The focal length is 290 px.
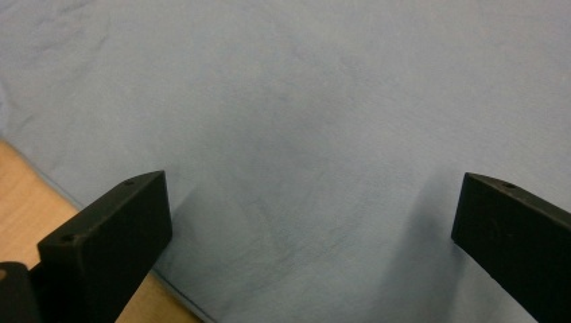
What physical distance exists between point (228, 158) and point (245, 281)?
0.050 m

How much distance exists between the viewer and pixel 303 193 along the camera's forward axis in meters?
0.119

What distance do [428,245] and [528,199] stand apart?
0.171 ft

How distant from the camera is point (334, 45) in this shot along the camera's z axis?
143mm

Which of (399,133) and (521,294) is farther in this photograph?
(399,133)

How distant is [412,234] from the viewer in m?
0.118

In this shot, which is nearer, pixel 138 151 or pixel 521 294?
pixel 521 294

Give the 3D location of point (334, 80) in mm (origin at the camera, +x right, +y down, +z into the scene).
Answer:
(23, -38, 137)

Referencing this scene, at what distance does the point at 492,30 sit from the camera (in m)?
0.153

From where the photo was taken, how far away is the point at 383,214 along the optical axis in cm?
11.9

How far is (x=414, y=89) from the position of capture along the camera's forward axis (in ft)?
0.457

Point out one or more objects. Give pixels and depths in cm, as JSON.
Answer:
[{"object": "shirt", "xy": [303, 135], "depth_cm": 12.7}]

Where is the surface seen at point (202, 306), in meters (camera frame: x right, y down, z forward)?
(-0.031, 0.054, 0.109)

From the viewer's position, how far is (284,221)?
0.379ft

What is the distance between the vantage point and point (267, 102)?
13.1 cm

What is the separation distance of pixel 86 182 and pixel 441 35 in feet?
0.593

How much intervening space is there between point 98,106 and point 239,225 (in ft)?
0.270
